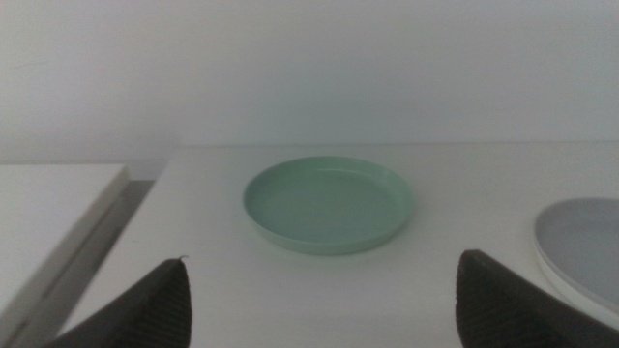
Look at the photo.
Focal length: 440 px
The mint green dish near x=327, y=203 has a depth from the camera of 48.8 centimetres.
